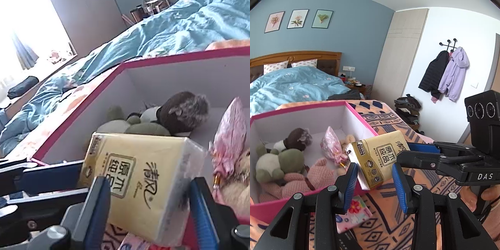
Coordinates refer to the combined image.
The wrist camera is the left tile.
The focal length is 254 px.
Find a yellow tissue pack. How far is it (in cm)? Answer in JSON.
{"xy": [142, 179], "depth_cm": 12.3}
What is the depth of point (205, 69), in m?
0.367
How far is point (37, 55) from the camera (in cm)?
245.9
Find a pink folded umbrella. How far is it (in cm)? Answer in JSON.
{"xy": [232, 126], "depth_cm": 27.5}
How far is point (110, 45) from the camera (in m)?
1.386
